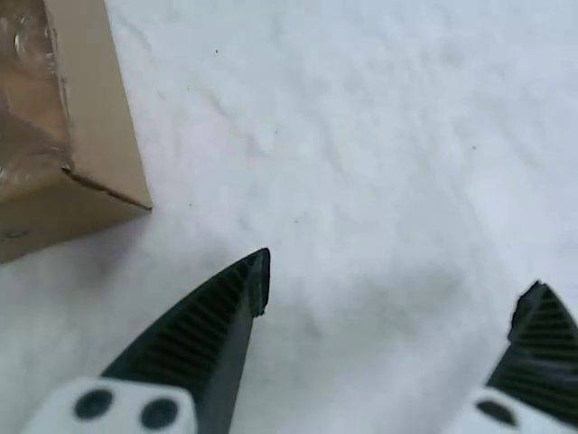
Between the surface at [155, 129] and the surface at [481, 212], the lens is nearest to the surface at [481, 212].
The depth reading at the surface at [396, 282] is 15.5 cm.
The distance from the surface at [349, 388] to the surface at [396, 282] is 4.3 cm.
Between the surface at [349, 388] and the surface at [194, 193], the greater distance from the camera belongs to the surface at [194, 193].
